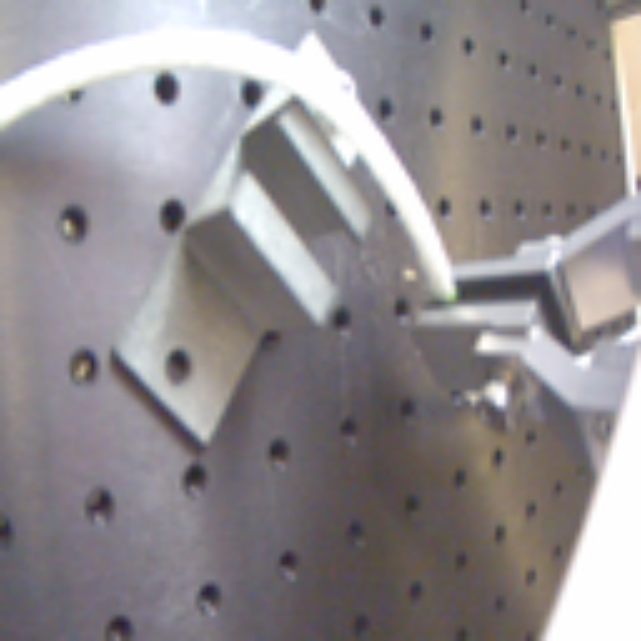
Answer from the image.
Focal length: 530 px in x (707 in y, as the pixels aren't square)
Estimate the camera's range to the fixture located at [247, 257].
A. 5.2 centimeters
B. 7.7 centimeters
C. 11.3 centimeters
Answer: C.
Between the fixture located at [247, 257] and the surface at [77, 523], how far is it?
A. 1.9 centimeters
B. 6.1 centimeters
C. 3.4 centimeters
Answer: B.
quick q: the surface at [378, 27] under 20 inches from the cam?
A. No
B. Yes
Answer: B.
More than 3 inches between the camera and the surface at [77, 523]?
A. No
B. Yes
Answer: B.
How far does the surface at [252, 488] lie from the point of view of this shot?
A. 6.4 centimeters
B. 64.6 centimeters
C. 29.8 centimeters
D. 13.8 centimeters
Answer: D.
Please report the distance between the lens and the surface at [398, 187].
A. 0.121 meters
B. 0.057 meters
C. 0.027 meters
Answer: A.
